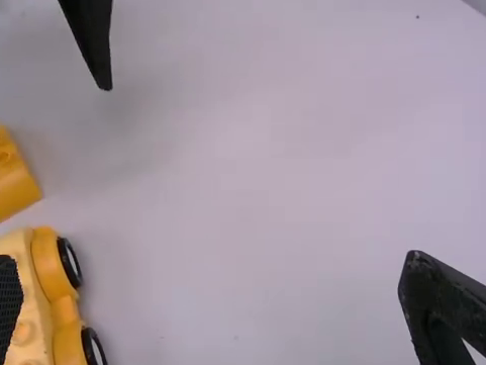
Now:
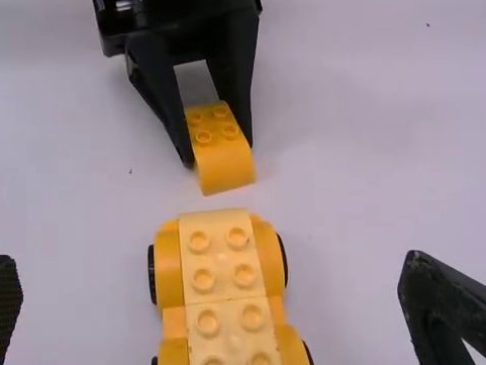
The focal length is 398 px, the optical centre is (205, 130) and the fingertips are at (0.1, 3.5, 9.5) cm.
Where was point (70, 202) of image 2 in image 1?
out of view
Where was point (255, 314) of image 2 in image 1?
[23, 328]
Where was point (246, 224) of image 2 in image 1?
[19, 245]
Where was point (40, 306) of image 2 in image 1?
out of view
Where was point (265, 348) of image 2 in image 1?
[32, 356]
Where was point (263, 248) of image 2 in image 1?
[40, 260]
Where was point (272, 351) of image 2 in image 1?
[40, 356]
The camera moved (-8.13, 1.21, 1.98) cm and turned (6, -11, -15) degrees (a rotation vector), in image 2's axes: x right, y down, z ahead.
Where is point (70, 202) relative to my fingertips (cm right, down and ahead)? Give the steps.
In image 1: out of view, so can't triangulate
Estimated depth ≈ 22.2 cm
Right of the camera = (x − centre x) × depth / focal length = (70 − 205) × 22.2 / 398 = -7.5 cm
Down from the camera = (y − centre y) × depth / focal length = (202 − 130) × 22.2 / 398 = 4.0 cm
Offset = (right, down, depth) − fingertips = (-7.5, 4.0, 22.2) − (0.1, 3.5, 9.5) = (-7.6, 0.5, 12.7) cm
Between the fingers? no
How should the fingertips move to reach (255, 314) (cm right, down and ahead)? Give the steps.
In image 1: (23, 328)
Lens distortion: small
With the camera's turn undone = (23, 328) rotated by (-6, 11, 15) degrees = (54, 320)
Disparity in x = 54 − 255 = -201 px
Pixels from centre = 54 − 205 = -151 px
Depth = (focal length × move right − pixels from centre × move ahead) / disparity = (398 × (-8.13) − (-151) × 1.98) / (-201) = (-3235.74 − (-298.98)) / (-201) = -2936.76 / (-201) = 14.6 cm
Right of the camera = (x − centre x) × depth / focal length = (255 − 205) × 14.6 / 398 = 1.8 cm
Down from the camera = (y − centre y) × depth / focal length = (314 − 130) × 14.6 / 398 = 6.7 cm
Offset = (right, down, depth) − fingertips = (1.8, 6.7, 14.6) − (0.1, 3.5, 9.5) = (1.7, 3.2, 5.1) cm
Between the fingers? no
